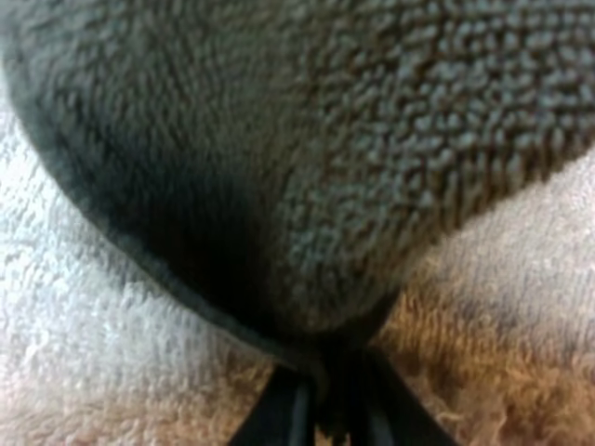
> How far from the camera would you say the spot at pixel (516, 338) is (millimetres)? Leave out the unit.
155
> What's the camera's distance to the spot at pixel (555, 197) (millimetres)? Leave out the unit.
160
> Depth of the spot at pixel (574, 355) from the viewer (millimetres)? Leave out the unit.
155
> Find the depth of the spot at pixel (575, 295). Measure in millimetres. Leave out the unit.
157
